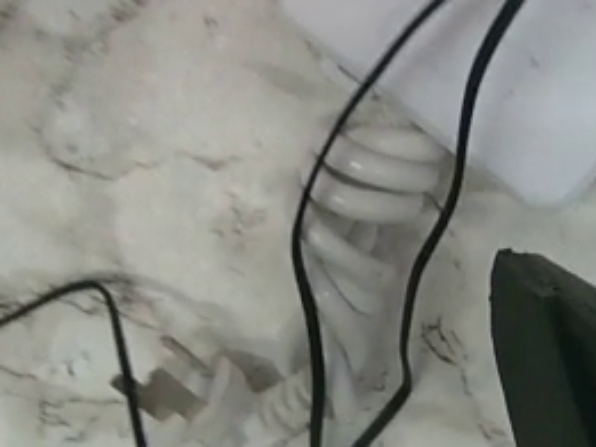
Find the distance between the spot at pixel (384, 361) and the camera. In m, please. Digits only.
0.233
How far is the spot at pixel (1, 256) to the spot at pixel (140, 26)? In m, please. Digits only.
0.083
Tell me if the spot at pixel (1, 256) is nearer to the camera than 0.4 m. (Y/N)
Y
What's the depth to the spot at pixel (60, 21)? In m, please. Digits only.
0.239
